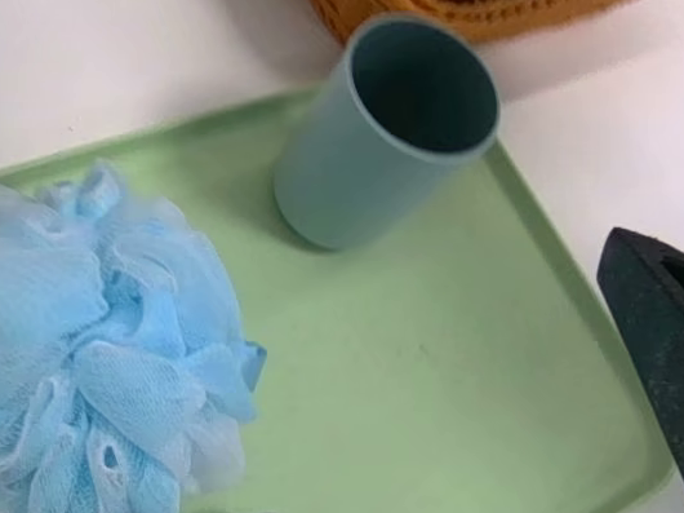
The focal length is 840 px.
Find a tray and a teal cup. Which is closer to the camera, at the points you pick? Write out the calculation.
Tray: pixel (452, 441), depth ≈ 40.1 cm
Teal cup: pixel (337, 169), depth ≈ 36.2 cm
Comparison: 36.2 < 40.1
Closer to the camera: teal cup
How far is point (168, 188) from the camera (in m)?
0.41
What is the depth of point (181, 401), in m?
0.26
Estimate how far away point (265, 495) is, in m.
0.36
